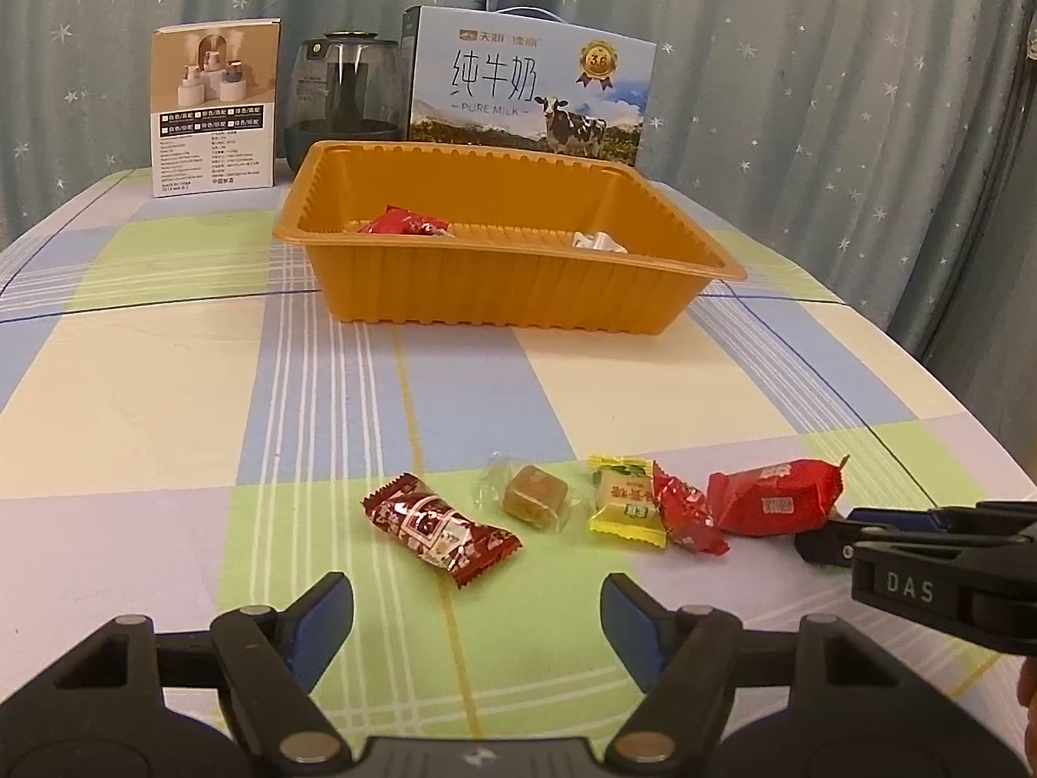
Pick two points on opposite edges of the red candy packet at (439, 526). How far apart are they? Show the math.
Physical size ≈ 2.1 cm
Edge pixels: (417, 556), (453, 507)
Size in pixels = sqrt((453 - 417)^2 + (556 - 507)^2) = 61 px
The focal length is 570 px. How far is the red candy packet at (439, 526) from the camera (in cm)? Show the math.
Distance from the camera = focal length * physical size / size in pixels = 570 * 2.1 / 61 = 19.6 cm
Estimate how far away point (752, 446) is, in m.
0.28
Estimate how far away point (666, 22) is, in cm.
65.5
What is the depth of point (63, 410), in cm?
23.5
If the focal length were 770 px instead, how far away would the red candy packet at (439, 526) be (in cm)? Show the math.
Distance from the camera = focal length * physical size / size in pixels = 770 * 2.1 / 61 = 26.5 cm
